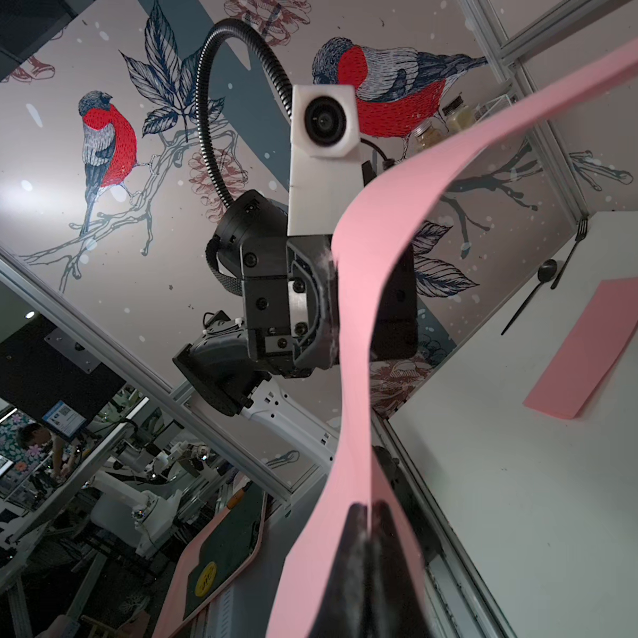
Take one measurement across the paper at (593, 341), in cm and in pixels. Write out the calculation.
Real size ≈ 9.3 cm
Edges: (572, 328), (617, 357)
Size in the image = √((617 - 572)² + (357 - 328)²) = 54 px
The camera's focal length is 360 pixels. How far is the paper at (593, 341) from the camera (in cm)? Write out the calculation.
Depth = focal length × real size / size in the image = 360 × 9.3 / 54 = 62.0 cm
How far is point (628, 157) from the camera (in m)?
0.761
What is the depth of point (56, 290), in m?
0.684
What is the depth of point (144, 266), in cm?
72.4
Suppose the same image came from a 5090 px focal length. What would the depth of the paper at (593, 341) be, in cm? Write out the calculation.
Depth = focal length × real size / size in the image = 5090 × 9.3 / 54 = 876.6 cm
